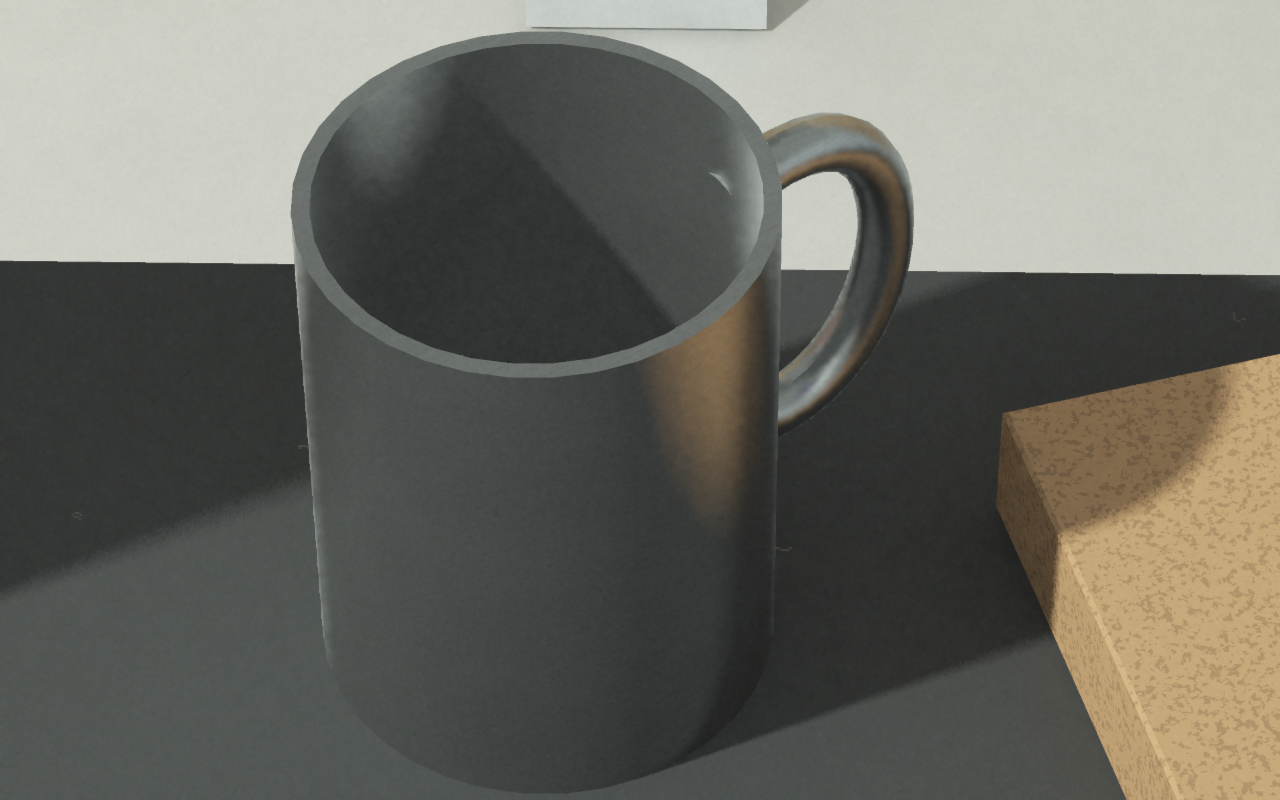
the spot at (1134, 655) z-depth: 87 centimetres
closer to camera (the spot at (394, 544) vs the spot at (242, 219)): the spot at (394, 544)
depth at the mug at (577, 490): 83 centimetres
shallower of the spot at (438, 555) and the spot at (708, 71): the spot at (438, 555)
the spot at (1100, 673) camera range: 88 centimetres
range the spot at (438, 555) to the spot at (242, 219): 142 centimetres
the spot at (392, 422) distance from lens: 82 centimetres
